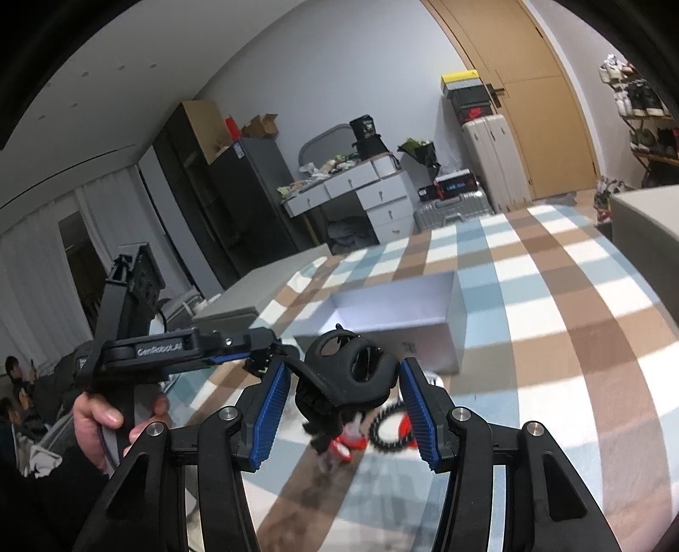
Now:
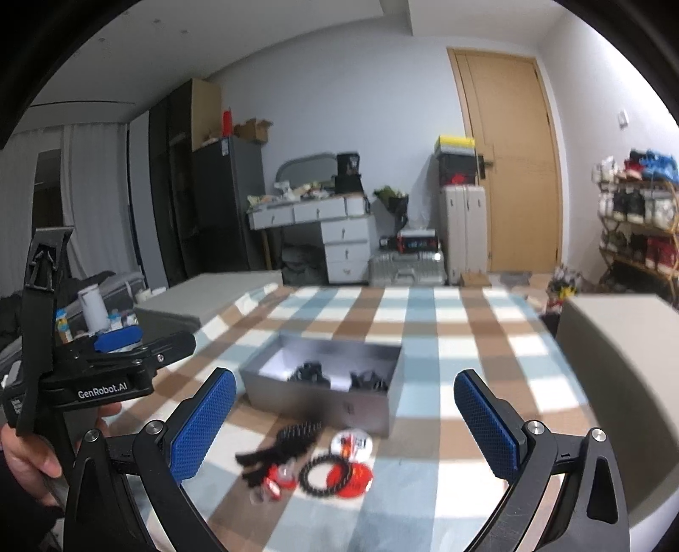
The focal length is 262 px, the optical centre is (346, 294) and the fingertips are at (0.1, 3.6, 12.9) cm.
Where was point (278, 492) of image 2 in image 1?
[348, 454]
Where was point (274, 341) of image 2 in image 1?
[329, 303]
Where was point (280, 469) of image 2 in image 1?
[348, 430]
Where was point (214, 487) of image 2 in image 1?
[284, 462]
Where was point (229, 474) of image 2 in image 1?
[299, 445]
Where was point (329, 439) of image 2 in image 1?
[397, 388]
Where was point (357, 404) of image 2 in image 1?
[419, 341]
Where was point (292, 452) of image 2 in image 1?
[360, 409]
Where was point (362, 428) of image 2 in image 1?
[429, 369]
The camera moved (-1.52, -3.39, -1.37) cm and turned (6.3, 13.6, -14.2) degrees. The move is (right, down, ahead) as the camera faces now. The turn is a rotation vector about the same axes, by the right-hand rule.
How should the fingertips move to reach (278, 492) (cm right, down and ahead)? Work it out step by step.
Match in image 1: (348, 454)
Lens distortion: too large to triangulate
Depth ≈ 18.0 cm
Right of the camera ≈ -6.1 cm
Down from the camera ≈ 17.8 cm
Offset = (right, down, depth) - fingertips = (-6.1, 17.8, 18.0) - (0.1, 3.6, 12.9) = (-6.2, 14.2, 5.1) cm
Would closing now pinch that exact spot? no
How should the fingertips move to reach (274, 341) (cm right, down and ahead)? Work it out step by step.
Match in image 1: (329, 303)
Lens distortion: too large to triangulate
Depth ≈ 35.8 cm
Right of the camera ≈ -10.1 cm
Down from the camera ≈ 6.6 cm
Offset = (right, down, depth) - fingertips = (-10.1, 6.6, 35.8) - (0.1, 3.6, 12.9) = (-10.2, 3.0, 22.9) cm
Would closing now pinch that exact spot? no
